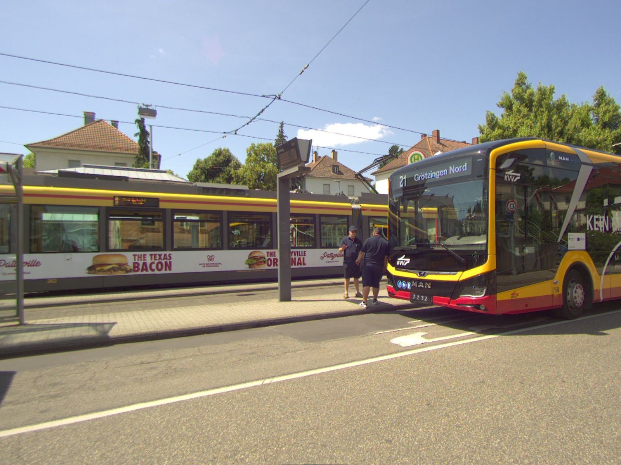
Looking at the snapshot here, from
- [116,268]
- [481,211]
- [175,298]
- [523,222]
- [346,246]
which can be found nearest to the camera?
[481,211]

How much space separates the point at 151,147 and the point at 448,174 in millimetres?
36985

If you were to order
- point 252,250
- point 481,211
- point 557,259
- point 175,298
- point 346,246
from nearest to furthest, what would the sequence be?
point 481,211
point 557,259
point 346,246
point 175,298
point 252,250

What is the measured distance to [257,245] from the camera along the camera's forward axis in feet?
43.7

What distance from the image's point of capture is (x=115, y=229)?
11.3 metres

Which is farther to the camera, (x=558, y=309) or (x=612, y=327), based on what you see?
(x=558, y=309)

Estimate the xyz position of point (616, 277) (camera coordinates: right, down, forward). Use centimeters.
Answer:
(647, 92, 801)

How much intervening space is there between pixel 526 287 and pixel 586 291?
2.07 meters

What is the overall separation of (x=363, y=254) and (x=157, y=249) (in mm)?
6859

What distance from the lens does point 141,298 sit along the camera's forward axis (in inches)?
390

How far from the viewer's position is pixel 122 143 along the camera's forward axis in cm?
3933

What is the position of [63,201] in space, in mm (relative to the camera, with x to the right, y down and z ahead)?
(-6790, -815, 10598)

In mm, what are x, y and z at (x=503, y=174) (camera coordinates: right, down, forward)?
(3182, -923, 6281)

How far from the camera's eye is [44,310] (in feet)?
27.5

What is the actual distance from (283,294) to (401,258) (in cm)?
287

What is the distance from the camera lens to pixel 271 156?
166 feet

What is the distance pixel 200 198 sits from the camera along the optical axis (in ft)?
40.8

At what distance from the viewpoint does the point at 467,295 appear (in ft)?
20.0

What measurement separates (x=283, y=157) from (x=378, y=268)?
10.2ft

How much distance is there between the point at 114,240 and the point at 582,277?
11651 millimetres

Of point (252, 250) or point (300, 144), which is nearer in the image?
point (300, 144)

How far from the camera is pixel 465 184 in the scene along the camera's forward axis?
21.1 feet
